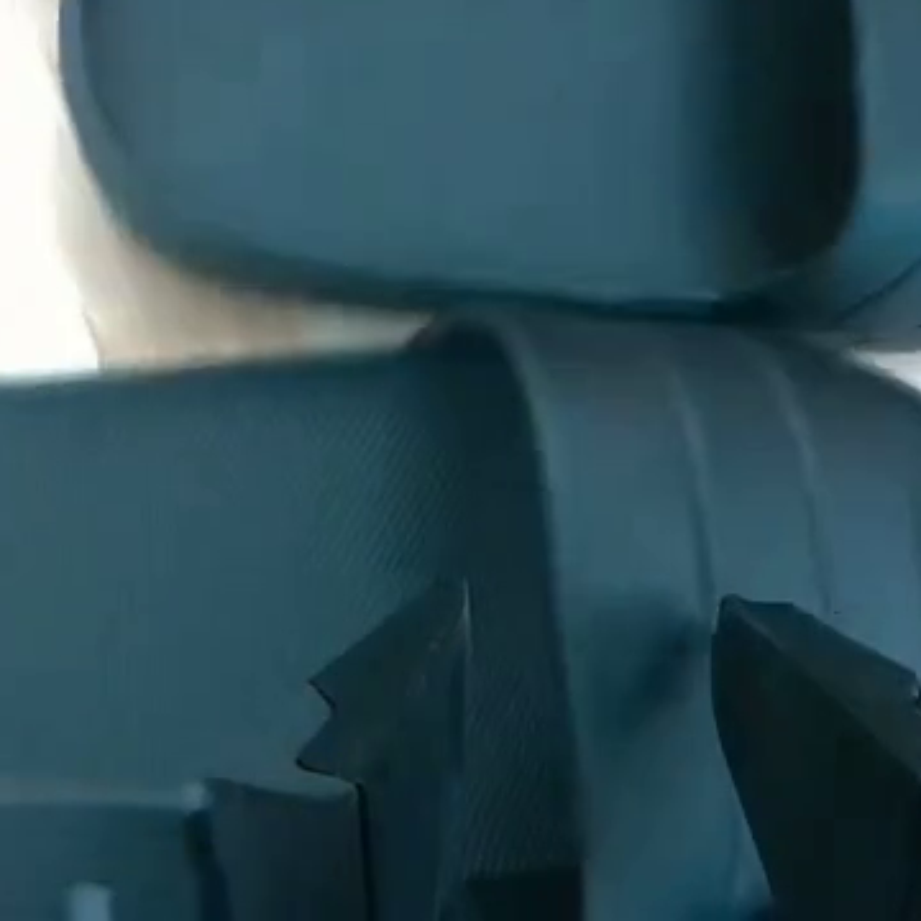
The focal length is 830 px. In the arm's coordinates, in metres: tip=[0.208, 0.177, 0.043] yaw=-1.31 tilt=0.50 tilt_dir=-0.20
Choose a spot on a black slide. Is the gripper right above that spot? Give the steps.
Black slide: at (459, 541)
Spot straight below the gripper: (588, 606)
Offset right in the image ~ -0.013 m
Offset up in the image ~ 0.009 m
Image right, in the arm's axes = (cos(yaw), sin(yaw)) = (cos(-1.31), sin(-1.31)) = (0.258, -0.966)
Image up, in the arm's axes = (-sin(yaw), cos(yaw)) = (0.966, 0.258)
Move = offset right * image right + offset up * image up = -0.013 * (0.258, -0.966) + 0.009 * (0.966, 0.258) = (0.005, 0.015) m
Target = tip + move = (0.208, 0.177) + (0.005, 0.015) = (0.213, 0.192) m
Length of the move = sqrt(0.005**2 + 0.015**2) = 0.016 m
Lined up (within 0.02 m)? 0.016 < 0.02, so yes
